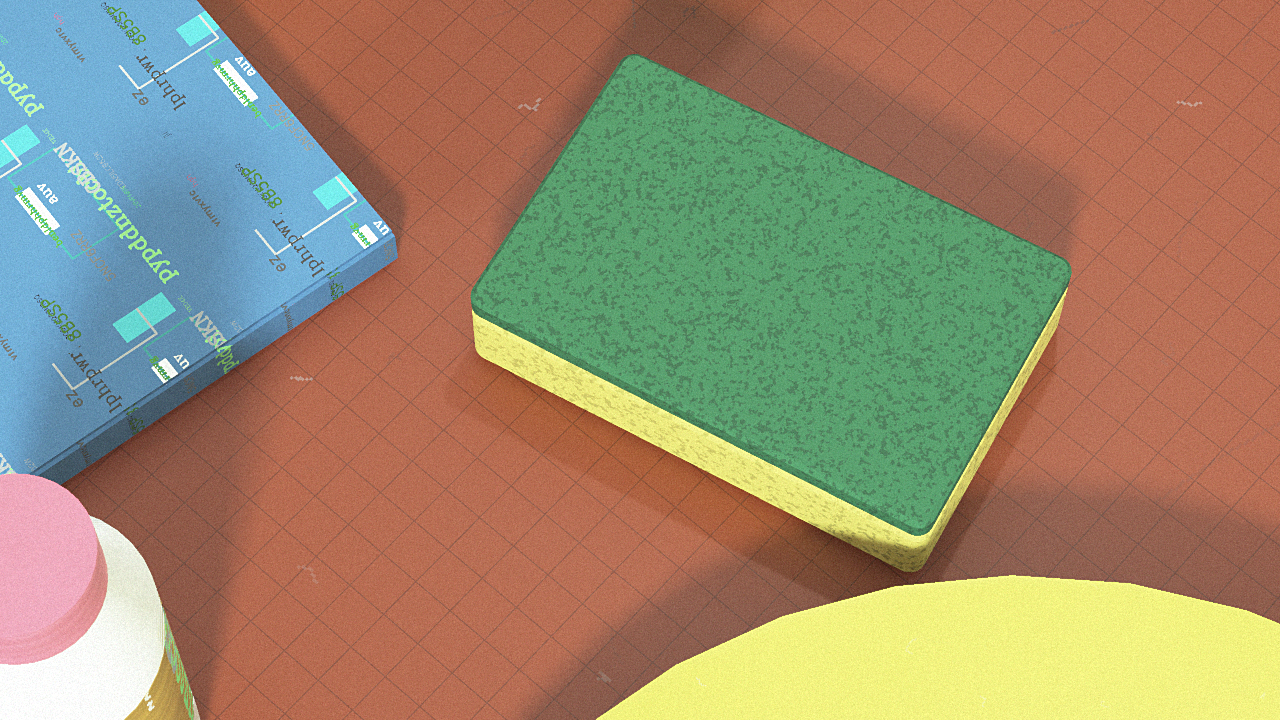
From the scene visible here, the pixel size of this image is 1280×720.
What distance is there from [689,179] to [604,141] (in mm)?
20

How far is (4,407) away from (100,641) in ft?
0.36

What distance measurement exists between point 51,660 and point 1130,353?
24.1cm

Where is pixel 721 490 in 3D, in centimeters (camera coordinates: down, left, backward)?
(2.7, -1.7, -66.4)

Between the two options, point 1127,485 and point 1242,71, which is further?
point 1242,71

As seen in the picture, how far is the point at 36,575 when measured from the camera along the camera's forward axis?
1.805 ft

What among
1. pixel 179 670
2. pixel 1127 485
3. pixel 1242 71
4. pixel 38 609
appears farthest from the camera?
pixel 1242 71

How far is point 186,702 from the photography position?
616mm

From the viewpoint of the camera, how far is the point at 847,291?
25.78 inches

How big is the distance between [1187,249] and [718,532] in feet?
0.39

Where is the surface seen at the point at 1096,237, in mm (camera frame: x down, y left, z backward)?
(-26, -96, -690)

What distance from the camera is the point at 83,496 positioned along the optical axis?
66.2cm

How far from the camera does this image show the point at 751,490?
0.66 meters

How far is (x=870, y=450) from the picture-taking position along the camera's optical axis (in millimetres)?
640

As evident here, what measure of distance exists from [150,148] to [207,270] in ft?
0.10

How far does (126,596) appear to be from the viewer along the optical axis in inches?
22.45

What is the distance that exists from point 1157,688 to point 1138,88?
0.478 feet

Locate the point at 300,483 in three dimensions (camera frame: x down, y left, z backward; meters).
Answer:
(0.025, 0.069, -0.664)

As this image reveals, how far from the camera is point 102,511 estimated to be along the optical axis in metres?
0.66

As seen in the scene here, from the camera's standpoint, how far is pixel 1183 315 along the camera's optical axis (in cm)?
68.2

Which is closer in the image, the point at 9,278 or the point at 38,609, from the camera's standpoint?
the point at 38,609

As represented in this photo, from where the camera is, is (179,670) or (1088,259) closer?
(179,670)

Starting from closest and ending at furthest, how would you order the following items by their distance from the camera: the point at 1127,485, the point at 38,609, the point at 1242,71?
the point at 38,609 < the point at 1127,485 < the point at 1242,71
